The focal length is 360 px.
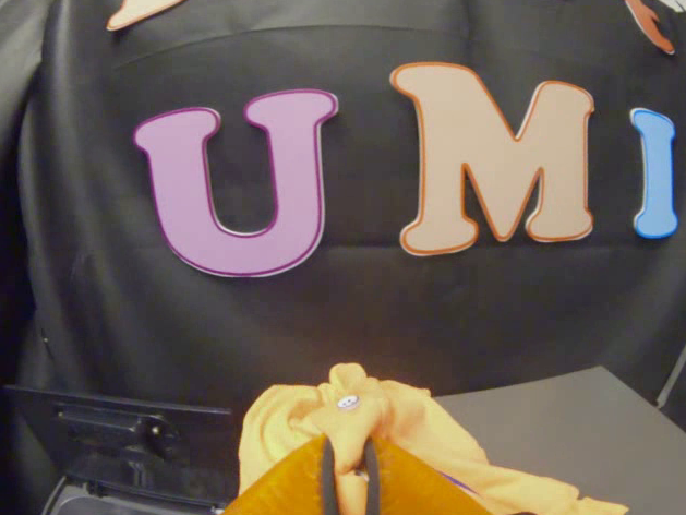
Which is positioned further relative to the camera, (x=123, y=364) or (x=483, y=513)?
(x=123, y=364)

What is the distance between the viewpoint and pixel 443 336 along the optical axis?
53.1cm

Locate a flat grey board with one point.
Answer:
(587, 451)

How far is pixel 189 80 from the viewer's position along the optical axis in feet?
1.41

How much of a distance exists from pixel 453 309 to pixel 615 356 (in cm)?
40.9

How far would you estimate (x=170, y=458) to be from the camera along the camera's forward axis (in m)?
0.33

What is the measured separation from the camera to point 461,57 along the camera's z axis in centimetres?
40.7

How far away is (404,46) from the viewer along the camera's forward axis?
0.41 meters

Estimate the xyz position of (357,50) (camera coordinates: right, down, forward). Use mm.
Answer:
(16, -325, 409)

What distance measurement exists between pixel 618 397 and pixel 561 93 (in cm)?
48.0

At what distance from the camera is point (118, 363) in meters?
0.54

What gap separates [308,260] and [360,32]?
38.7cm

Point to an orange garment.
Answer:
(412, 428)

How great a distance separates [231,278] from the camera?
0.53 m

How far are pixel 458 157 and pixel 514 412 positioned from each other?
353mm

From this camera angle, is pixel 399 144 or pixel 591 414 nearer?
pixel 591 414

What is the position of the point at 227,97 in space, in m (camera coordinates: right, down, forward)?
(-0.162, -0.261, 0.439)

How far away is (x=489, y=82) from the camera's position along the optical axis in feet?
1.35

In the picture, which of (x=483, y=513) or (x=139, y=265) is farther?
(x=139, y=265)
